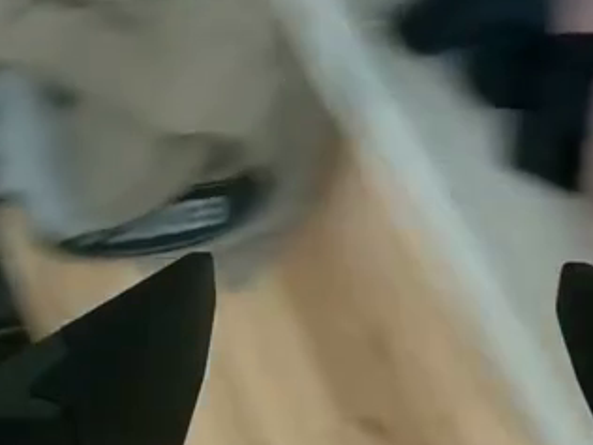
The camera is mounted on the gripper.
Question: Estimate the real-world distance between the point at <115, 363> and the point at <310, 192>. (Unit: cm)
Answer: around 34.9 cm

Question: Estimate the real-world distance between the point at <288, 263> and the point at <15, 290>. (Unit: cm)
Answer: around 22.0 cm

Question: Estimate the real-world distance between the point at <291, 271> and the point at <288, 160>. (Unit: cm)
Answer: around 7.6 cm

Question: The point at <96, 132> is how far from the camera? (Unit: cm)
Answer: around 43.3 cm

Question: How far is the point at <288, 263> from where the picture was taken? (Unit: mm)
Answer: around 419 mm

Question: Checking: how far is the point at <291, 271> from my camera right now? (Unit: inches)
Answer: around 16.4 in

